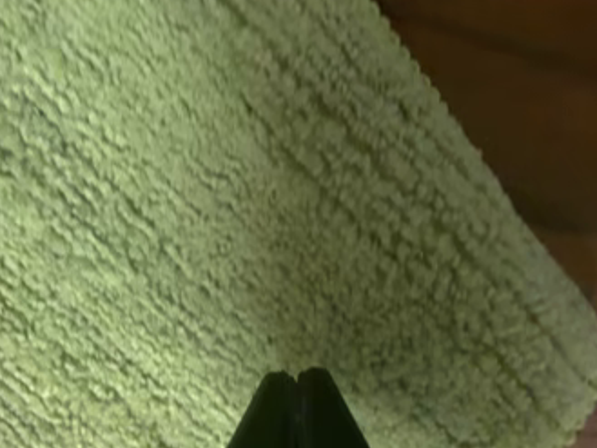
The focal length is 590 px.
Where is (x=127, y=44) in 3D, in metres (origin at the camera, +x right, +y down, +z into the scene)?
(-0.027, -0.028, 0.091)

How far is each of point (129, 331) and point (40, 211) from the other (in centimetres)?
2.6

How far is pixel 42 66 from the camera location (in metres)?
0.091

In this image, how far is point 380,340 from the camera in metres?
0.105

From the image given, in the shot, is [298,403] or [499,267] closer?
[298,403]

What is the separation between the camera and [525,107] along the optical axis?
98 millimetres

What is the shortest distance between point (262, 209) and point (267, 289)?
14 mm

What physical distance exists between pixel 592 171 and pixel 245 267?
0.061 meters

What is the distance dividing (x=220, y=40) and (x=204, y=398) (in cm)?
6.2

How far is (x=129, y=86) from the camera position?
9.3 centimetres

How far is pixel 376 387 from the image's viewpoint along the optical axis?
107mm

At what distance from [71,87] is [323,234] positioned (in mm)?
48

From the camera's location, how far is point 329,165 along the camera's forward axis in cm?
9.7

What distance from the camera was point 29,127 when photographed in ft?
0.310

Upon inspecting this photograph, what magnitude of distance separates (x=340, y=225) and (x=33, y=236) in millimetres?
52

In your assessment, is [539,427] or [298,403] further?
[539,427]

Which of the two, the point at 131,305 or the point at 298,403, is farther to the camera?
the point at 131,305

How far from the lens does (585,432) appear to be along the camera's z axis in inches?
4.50

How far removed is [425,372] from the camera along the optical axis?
10.6 centimetres

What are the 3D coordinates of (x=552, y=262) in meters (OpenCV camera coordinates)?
(0.044, 0.007, 0.102)

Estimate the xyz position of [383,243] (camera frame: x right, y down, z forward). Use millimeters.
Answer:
(14, 3, 101)
